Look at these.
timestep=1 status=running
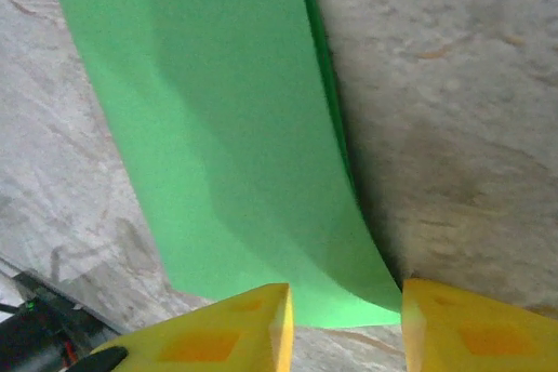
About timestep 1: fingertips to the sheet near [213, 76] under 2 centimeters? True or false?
false

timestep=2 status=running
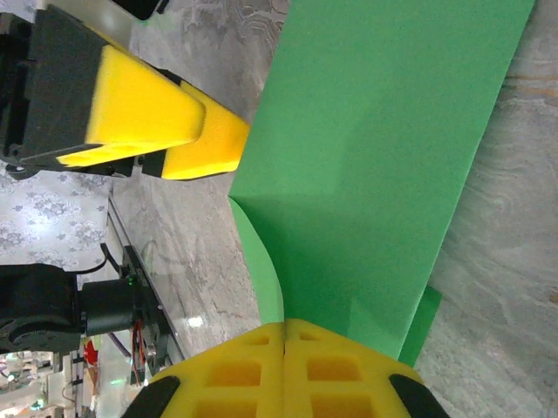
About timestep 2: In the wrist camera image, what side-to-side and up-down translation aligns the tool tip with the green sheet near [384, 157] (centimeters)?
right 3.3 centimeters, up 4.0 centimeters

